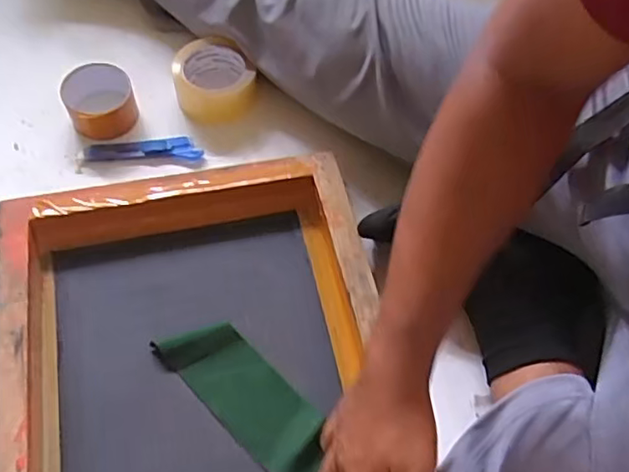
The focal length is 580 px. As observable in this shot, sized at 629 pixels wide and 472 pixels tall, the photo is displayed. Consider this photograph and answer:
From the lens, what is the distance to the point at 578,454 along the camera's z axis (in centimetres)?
46.7

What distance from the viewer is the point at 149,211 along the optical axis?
617 mm

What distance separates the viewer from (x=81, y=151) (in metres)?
0.690

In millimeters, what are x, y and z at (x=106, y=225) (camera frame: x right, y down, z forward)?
(-218, -11, 609)

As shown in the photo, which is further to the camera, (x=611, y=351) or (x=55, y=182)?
(x=55, y=182)

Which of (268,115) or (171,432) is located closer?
(171,432)

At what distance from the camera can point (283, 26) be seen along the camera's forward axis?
0.652 meters

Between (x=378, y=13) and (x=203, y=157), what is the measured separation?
256 millimetres

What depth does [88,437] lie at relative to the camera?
524mm

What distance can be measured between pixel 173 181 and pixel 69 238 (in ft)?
0.402

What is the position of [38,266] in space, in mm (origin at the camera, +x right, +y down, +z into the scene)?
(-274, 30, 577)

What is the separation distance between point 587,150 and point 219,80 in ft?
1.502

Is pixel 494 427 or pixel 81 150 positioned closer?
pixel 494 427

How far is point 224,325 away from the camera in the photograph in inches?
23.03

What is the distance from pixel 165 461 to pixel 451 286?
30.6 cm

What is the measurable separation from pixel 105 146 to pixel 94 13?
224 millimetres

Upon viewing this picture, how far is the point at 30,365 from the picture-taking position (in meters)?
0.526

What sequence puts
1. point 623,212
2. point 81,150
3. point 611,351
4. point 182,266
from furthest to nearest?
1. point 81,150
2. point 182,266
3. point 611,351
4. point 623,212

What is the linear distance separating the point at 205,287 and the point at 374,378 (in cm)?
23.6

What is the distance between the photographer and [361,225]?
61.5 centimetres

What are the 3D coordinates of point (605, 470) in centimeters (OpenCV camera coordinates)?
(21.9, 17.6, 43.7)

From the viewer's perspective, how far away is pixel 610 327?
51.8 centimetres

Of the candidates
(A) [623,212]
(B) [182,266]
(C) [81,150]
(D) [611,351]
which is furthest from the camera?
(C) [81,150]
